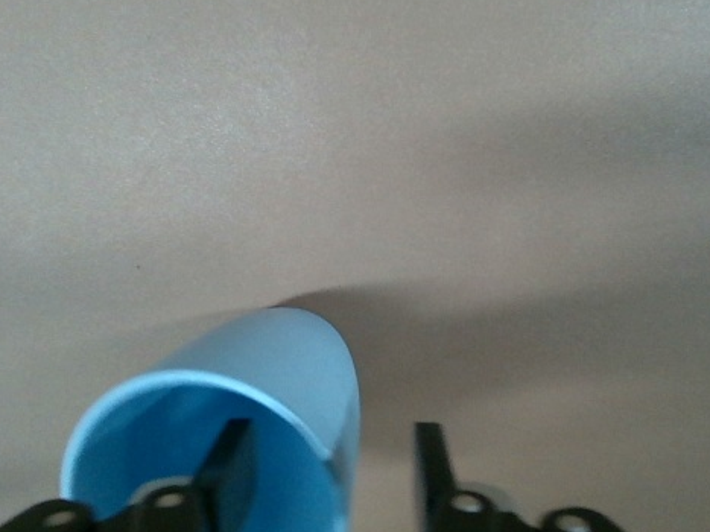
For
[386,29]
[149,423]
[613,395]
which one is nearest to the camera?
[149,423]

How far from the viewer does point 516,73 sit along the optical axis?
0.222m

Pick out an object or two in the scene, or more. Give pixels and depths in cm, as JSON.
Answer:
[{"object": "light-blue cup", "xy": [277, 386], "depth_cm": 15.2}]

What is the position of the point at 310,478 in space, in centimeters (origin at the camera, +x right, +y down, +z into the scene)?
(-1.5, 7.4, 20.6)

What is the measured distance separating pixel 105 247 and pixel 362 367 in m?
0.122

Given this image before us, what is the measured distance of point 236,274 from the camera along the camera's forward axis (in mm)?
251

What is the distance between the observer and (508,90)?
0.224 meters

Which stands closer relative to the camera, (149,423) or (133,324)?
(149,423)

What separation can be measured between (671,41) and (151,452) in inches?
9.26

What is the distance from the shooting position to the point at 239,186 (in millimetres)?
243

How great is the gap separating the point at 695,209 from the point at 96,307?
0.828 feet

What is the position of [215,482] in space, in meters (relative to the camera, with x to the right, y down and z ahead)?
(-0.031, 0.048, 0.133)

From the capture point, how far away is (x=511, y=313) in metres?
0.242

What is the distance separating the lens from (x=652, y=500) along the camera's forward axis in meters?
0.253

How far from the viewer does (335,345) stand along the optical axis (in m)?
0.231

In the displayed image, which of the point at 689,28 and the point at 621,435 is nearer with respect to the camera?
the point at 689,28

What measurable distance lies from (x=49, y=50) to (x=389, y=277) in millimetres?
166

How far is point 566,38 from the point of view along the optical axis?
21.7 cm
